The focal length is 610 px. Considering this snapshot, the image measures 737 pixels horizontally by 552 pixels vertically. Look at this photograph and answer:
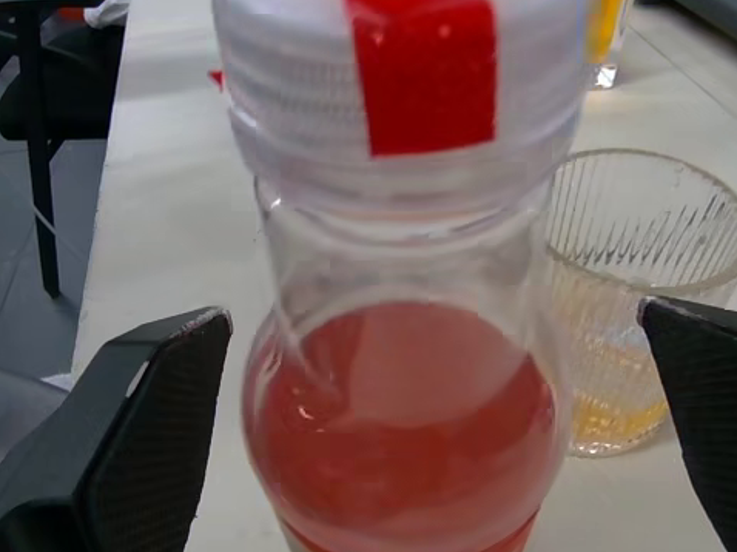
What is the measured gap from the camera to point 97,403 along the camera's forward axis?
66mm

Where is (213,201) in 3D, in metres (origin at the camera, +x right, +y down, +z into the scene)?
(-0.085, -0.041, 0.335)

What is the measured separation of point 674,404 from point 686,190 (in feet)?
0.423

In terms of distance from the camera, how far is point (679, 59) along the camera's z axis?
0.431m

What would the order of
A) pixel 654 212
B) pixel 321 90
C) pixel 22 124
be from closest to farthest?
1. pixel 321 90
2. pixel 654 212
3. pixel 22 124

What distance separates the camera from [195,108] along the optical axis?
40.4 centimetres

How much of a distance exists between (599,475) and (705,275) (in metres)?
0.084

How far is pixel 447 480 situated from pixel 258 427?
0.115 feet

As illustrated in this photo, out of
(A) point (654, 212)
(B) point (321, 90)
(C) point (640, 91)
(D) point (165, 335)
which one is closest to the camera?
(B) point (321, 90)

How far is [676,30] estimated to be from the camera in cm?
46.2

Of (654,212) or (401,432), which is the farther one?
(654,212)

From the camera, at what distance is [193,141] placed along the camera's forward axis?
37.8 centimetres

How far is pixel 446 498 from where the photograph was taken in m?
0.100

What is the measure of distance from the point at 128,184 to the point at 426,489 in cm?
30.1

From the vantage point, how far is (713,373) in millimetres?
82

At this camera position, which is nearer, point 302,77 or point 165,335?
point 302,77

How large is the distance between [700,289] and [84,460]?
0.498 ft

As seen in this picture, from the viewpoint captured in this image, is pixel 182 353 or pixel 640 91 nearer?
pixel 182 353

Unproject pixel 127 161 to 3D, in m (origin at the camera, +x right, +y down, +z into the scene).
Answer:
(-0.144, -0.069, 0.363)

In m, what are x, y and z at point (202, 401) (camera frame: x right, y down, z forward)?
(-0.024, 0.018, 0.090)

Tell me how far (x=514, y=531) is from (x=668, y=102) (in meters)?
0.366

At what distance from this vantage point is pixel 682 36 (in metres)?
0.454

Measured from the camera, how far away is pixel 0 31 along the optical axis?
962mm
